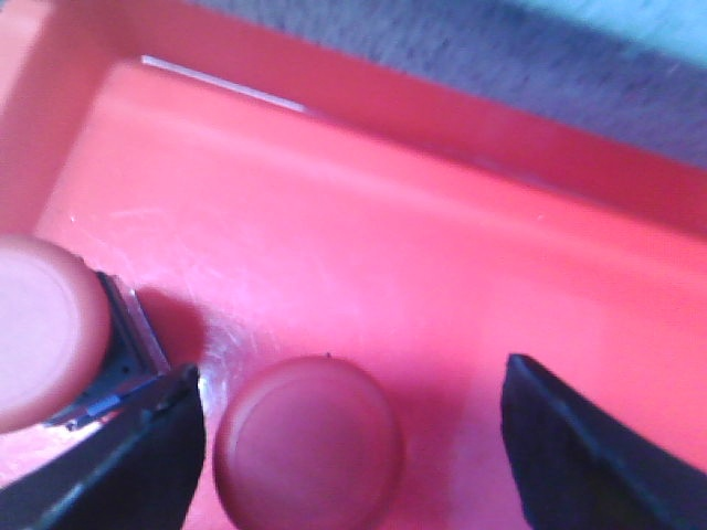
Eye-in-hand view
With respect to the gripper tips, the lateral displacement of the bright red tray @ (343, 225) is 6 mm left.
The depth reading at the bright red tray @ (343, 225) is 197 mm.
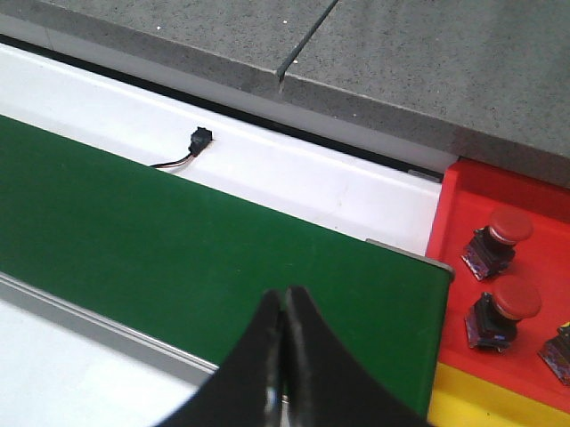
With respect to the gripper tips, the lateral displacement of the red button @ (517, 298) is 180 mm right.
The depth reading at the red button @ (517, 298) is 347 mm.
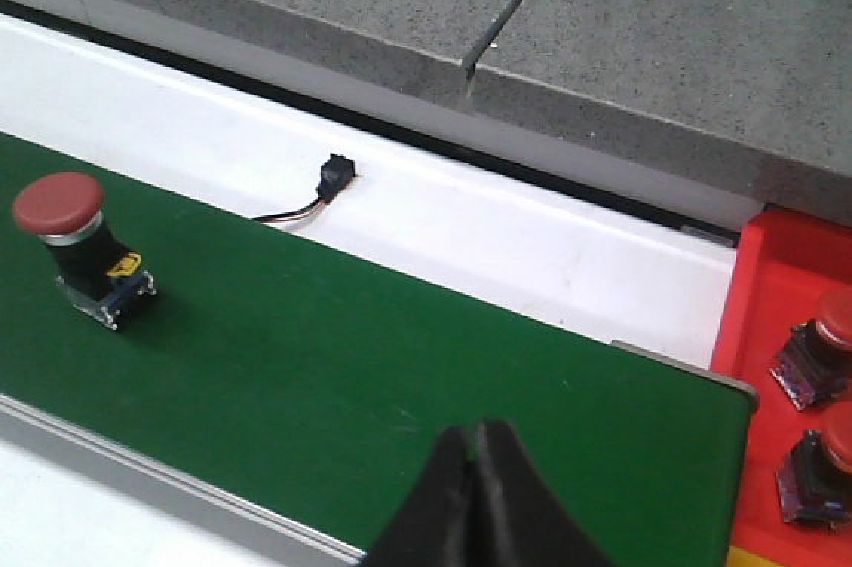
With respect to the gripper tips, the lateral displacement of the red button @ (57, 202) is 182 mm left.
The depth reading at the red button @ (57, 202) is 317 mm.
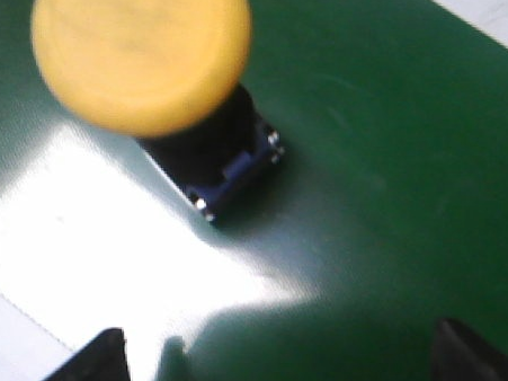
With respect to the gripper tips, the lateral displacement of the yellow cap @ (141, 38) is 23 mm left.
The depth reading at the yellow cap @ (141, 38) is 83 mm.
